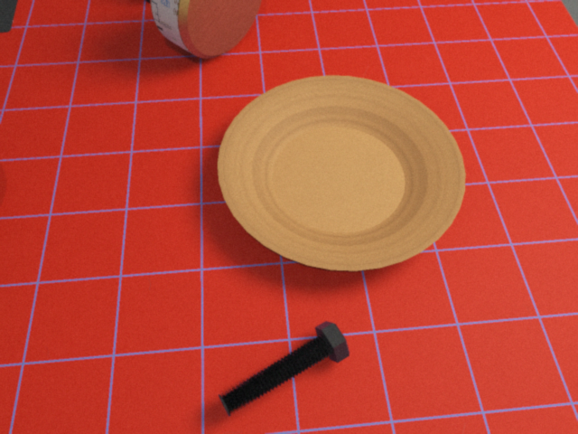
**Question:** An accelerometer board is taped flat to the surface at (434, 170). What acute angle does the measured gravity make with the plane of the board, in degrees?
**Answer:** 62 deg.

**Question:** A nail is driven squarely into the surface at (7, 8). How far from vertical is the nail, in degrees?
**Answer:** 0 deg.

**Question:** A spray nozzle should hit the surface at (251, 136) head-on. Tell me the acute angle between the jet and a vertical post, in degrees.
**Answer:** 27 deg.

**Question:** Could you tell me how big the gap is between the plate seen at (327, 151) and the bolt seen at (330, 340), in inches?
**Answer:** 1 inch.

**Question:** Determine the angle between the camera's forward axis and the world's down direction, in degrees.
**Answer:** 33 deg.

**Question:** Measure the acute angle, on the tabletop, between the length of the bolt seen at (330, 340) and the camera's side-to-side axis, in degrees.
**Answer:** 31 deg.

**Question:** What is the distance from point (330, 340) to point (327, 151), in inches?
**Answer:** 5 inches.

